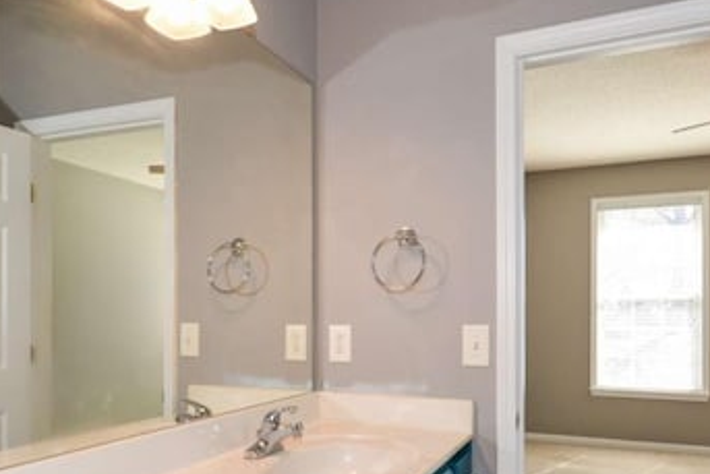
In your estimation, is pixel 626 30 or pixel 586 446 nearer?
pixel 626 30

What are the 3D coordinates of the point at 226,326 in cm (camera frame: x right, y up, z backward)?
(-39, -28, -178)

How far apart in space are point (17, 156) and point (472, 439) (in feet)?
4.71

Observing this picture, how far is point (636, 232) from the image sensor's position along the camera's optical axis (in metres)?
5.35

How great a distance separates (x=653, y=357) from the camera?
5.19 meters

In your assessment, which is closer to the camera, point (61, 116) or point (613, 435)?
point (61, 116)

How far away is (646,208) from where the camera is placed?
17.5ft

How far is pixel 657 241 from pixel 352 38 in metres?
4.18

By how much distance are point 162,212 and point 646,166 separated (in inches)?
194

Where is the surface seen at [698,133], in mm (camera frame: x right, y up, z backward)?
(2579, 751, -4561)

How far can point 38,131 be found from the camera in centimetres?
119

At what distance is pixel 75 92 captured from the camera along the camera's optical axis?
1.31m

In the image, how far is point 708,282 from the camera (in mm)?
5020

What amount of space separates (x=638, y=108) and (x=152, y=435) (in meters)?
3.86

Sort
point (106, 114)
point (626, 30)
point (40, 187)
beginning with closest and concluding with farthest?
point (40, 187) < point (106, 114) < point (626, 30)

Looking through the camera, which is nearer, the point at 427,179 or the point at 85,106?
the point at 85,106

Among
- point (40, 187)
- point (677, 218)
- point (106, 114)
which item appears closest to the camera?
point (40, 187)

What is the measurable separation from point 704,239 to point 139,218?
503 cm

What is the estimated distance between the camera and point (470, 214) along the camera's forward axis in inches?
74.4

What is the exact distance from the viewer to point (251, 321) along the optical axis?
1.87m

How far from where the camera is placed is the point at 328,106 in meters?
2.16

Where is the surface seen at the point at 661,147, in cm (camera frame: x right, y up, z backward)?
(251, 70, -497)

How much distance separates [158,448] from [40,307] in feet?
1.36
